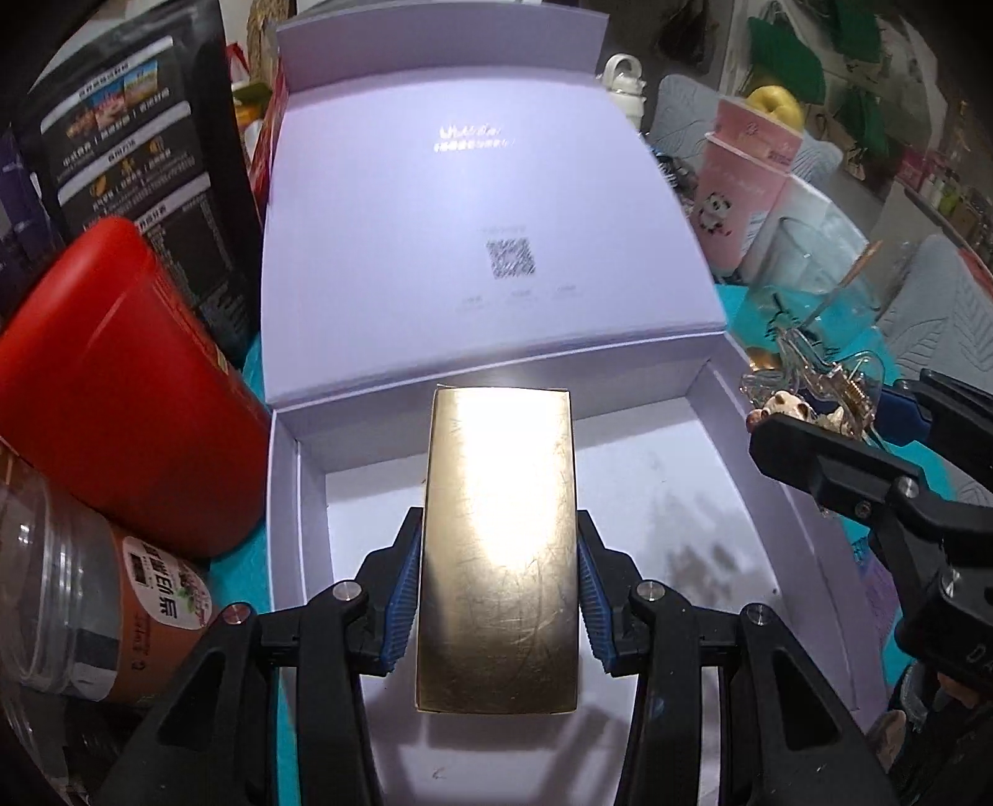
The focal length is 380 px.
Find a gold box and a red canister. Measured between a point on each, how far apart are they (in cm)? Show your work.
Gold box: pixel (498, 622), depth ≈ 9.1 cm
Red canister: pixel (170, 471), depth ≈ 10.6 cm
Difference across the image ≈ 13.0 cm
Depth difference = 10.6 - 9.1 = 1.5 cm
Total distance = √(difference across the image² + depth difference²) = √(13.0² + 1.5²) = 13.1 cm
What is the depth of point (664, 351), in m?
0.17
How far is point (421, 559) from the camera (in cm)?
9.9
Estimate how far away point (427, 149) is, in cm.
15.7
